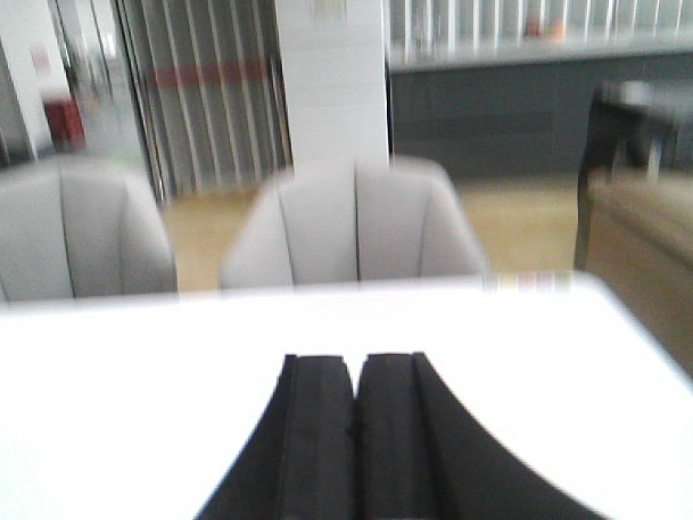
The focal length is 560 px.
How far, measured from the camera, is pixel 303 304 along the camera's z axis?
0.856 metres

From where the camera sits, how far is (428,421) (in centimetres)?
9.0

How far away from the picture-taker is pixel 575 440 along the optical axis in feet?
1.894

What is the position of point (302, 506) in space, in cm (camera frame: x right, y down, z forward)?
(-0.6, 3.2, 7.4)

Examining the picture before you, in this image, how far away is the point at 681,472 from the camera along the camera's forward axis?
53.5cm

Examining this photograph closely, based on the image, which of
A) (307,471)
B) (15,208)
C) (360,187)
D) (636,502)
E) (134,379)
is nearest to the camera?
(307,471)

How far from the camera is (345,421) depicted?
0.092 meters

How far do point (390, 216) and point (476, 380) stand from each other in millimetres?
433

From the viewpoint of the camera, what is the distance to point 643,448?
1.847 feet

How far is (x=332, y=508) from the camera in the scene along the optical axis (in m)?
0.075

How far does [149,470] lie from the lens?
1.902 ft

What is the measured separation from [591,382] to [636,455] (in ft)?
0.363

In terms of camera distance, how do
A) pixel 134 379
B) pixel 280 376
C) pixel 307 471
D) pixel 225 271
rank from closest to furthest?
pixel 307 471 < pixel 280 376 < pixel 134 379 < pixel 225 271

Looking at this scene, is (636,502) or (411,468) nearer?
(411,468)

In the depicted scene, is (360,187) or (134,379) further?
(360,187)

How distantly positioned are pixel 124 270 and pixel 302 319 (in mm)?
525

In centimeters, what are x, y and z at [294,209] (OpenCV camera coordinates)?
(-9.9, -9.4, 105.3)

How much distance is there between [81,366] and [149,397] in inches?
5.27

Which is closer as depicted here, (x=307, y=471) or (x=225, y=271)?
(x=307, y=471)

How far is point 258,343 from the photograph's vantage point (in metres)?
0.768

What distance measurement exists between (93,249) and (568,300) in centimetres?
93.8

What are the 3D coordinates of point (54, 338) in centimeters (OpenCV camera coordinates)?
(-42.0, 11.2, 81.5)

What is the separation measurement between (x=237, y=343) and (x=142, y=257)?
0.447 m
